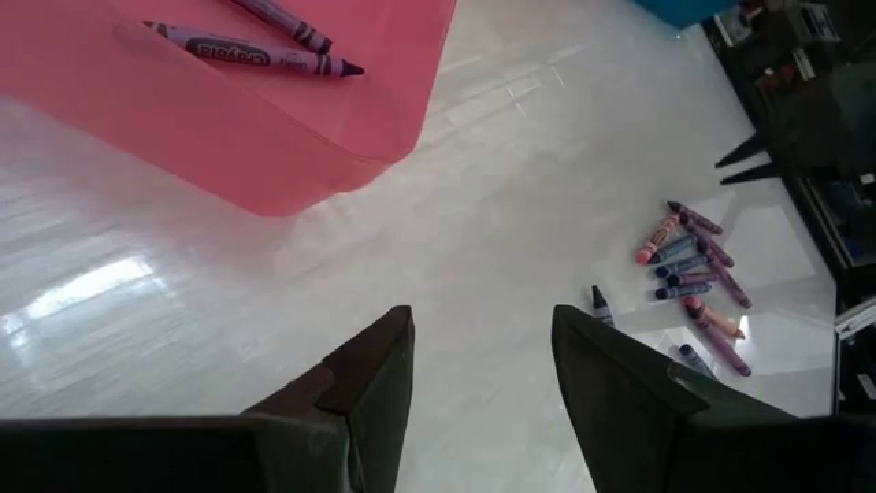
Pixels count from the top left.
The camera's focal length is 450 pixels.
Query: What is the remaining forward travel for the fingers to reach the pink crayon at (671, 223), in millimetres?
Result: 254
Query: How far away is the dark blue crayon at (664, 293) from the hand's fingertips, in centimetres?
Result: 26.1
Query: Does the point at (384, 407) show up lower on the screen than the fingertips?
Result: yep
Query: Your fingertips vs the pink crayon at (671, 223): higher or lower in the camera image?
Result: lower
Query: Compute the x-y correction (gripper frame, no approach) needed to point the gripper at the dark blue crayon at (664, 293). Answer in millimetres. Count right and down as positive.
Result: 151, 85
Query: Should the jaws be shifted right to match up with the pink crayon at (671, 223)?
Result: yep
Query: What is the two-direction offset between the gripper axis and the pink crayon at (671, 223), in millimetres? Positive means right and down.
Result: 179, 50
